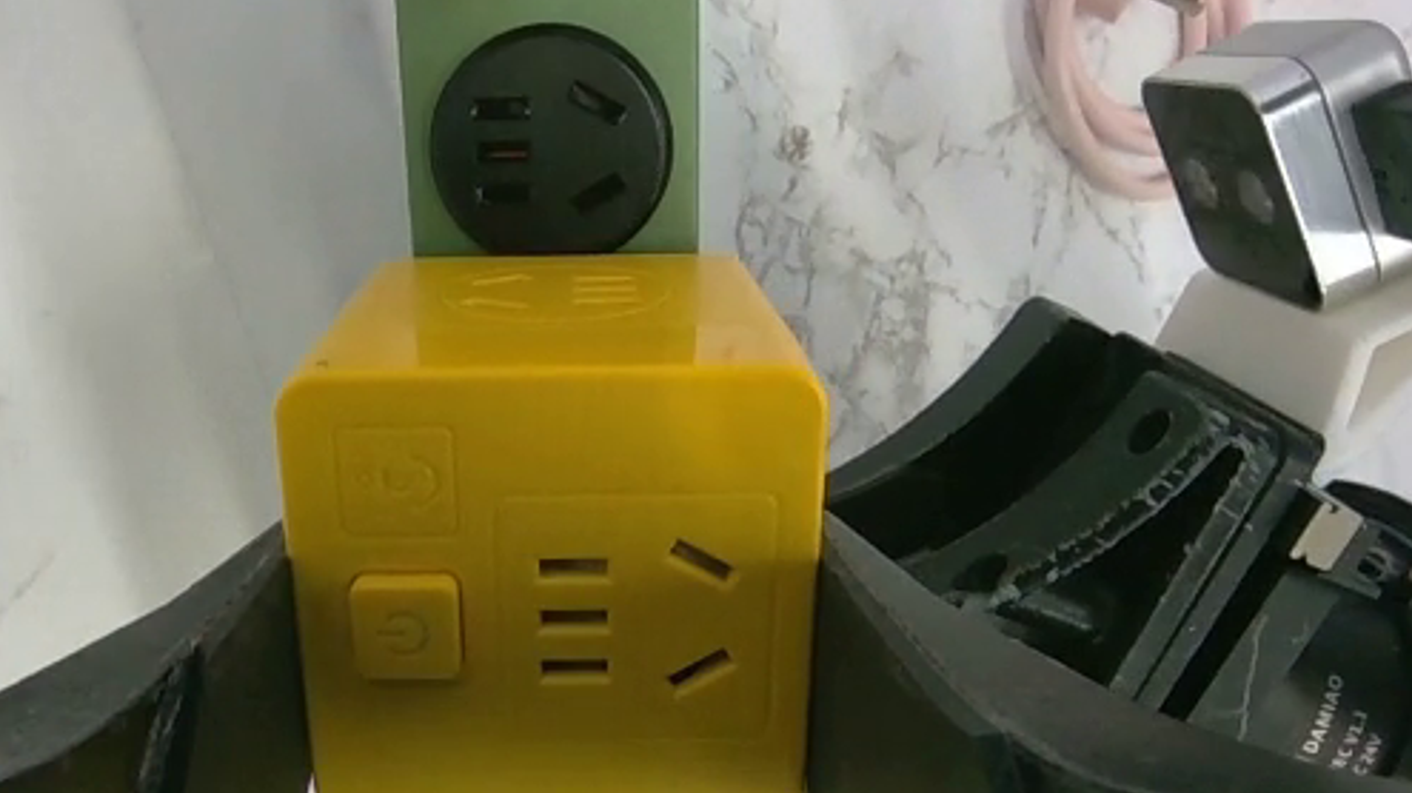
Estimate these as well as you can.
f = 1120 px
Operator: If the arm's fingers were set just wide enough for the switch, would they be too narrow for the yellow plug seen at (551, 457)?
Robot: yes
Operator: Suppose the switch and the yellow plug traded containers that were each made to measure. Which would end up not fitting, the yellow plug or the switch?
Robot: the yellow plug
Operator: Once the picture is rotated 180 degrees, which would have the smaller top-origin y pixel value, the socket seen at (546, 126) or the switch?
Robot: the switch
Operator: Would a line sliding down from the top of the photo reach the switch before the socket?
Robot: no
